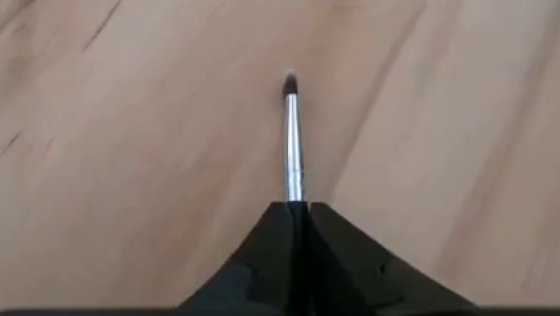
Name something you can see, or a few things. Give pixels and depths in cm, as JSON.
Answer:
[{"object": "slender silver brush", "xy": [295, 155], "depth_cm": 9.6}]

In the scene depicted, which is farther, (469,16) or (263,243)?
(469,16)

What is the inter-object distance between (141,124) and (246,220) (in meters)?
0.032

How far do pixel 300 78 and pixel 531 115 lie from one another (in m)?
0.056

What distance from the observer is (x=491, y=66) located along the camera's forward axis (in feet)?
0.349

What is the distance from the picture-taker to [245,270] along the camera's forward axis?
70mm

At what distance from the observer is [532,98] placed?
105mm

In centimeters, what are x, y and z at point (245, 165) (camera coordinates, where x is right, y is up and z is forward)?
(-0.8, -0.2, 9.4)

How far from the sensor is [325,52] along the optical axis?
0.340 ft

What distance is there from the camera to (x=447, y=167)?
3.86 inches

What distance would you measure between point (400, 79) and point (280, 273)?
0.189 feet

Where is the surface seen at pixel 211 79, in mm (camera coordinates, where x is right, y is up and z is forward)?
(-16, 18, 99)

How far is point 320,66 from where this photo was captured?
10.3 centimetres

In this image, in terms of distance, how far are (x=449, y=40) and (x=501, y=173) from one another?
3.5cm

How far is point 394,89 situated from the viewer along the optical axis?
0.102 meters

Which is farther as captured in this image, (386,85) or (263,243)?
(386,85)

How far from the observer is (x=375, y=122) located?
100mm
